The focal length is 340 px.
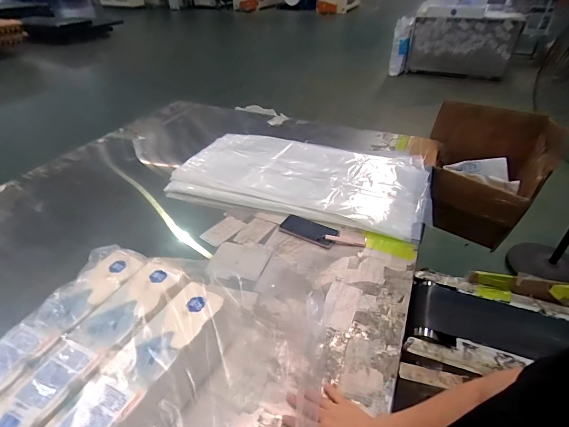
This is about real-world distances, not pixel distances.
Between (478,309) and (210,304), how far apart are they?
1.913 feet

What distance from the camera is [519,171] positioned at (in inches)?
49.70

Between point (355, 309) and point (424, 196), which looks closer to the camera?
point (355, 309)

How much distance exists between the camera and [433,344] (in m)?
0.68

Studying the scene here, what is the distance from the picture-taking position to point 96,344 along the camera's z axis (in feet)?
1.82

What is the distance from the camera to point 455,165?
135.7 cm

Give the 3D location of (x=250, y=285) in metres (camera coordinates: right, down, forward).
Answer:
(-0.082, 0.172, 0.811)

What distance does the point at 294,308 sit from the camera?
769mm

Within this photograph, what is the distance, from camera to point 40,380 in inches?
19.96

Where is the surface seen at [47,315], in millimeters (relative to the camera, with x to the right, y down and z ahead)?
(-415, 178, 591)

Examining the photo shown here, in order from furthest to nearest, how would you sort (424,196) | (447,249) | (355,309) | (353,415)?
(447,249) > (424,196) > (355,309) > (353,415)

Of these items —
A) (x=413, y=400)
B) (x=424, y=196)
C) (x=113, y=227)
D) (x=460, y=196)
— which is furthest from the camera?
(x=460, y=196)

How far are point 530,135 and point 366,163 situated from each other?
2.352ft

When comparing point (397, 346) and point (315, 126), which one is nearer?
point (397, 346)

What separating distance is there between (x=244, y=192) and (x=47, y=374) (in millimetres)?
697

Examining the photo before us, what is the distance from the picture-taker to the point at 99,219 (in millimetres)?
999

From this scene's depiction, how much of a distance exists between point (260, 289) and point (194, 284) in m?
0.20

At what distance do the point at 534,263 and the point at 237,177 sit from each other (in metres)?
1.75

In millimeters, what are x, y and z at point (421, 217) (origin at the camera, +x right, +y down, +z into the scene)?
(419, 14, 1032)

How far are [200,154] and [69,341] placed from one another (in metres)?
0.85

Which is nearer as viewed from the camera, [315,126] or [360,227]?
[360,227]

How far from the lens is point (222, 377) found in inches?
24.77

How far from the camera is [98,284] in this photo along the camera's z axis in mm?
658
